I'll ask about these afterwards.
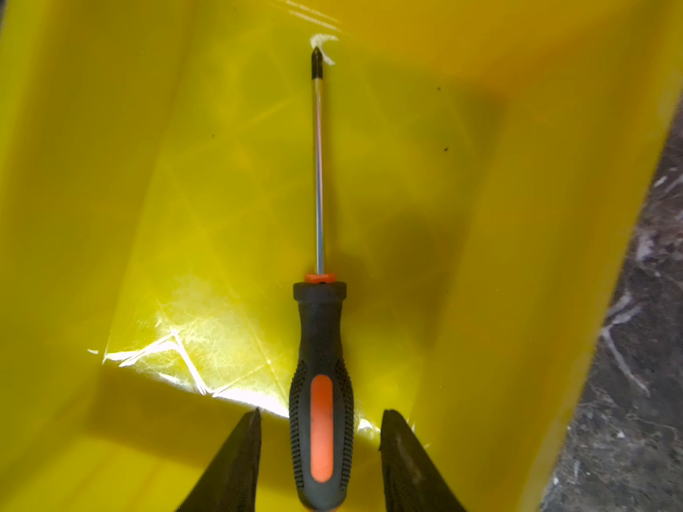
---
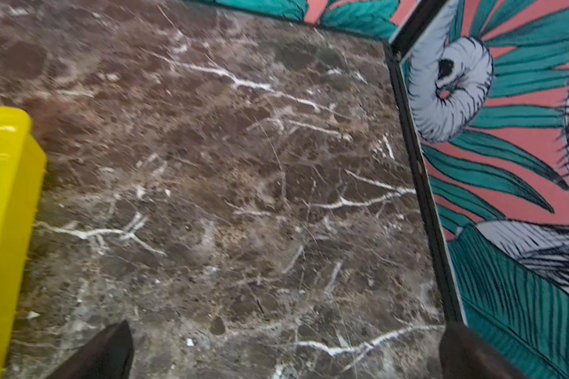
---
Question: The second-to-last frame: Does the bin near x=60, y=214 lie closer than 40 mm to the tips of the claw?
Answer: no

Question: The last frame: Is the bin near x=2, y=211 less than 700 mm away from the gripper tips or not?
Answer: yes

